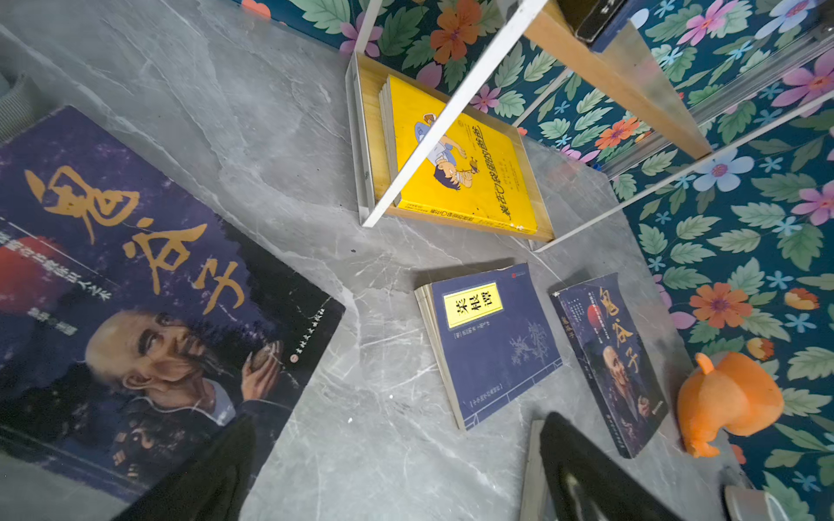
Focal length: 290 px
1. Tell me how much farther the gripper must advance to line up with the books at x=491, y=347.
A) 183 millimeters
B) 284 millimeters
A) 183 millimeters
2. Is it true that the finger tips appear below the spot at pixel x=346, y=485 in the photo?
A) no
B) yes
A) no
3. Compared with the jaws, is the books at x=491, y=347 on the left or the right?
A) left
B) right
B) right
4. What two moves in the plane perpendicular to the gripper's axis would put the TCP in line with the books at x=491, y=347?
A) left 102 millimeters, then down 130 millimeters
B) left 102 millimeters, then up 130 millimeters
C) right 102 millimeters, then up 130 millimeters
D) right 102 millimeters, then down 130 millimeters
D) right 102 millimeters, then down 130 millimeters
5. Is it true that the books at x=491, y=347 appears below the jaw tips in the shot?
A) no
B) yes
A) no
